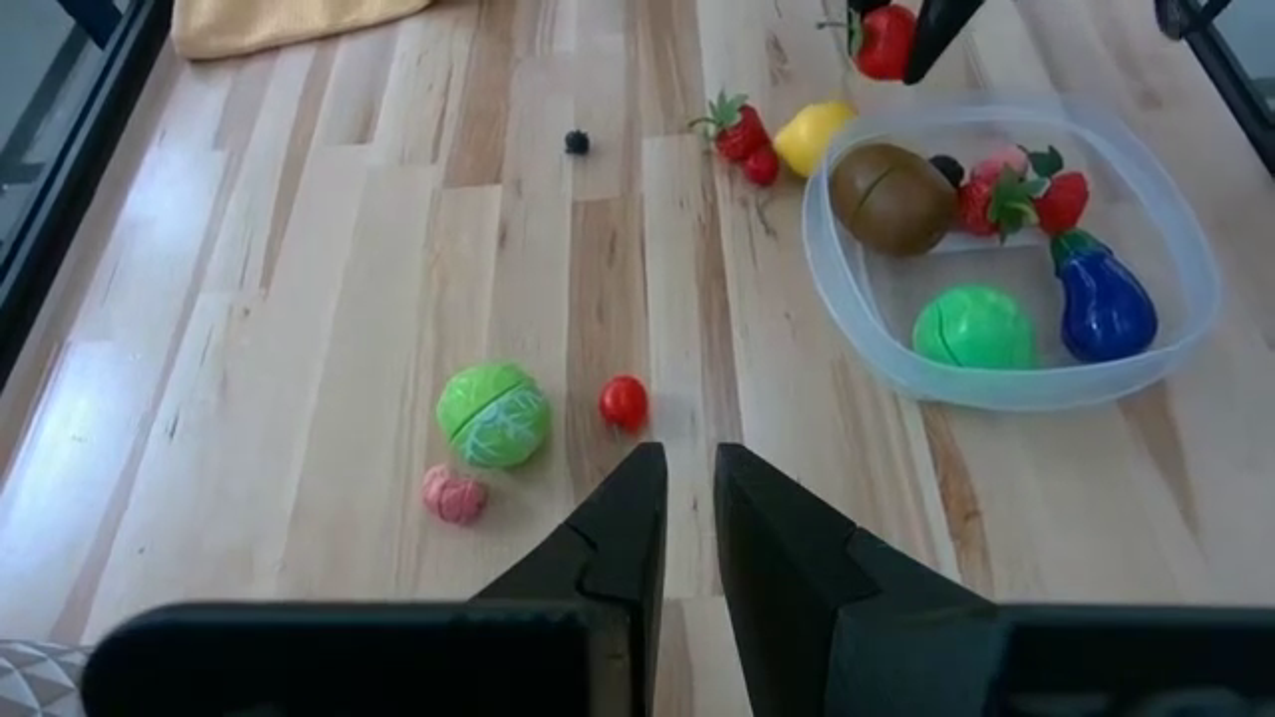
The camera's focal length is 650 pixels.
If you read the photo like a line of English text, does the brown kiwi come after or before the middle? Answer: after
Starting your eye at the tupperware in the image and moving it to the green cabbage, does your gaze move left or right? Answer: left
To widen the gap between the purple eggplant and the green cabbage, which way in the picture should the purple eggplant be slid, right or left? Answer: right
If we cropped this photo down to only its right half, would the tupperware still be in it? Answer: yes
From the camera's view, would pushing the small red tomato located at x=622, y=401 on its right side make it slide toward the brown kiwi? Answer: no
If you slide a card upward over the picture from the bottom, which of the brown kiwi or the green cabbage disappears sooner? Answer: the green cabbage
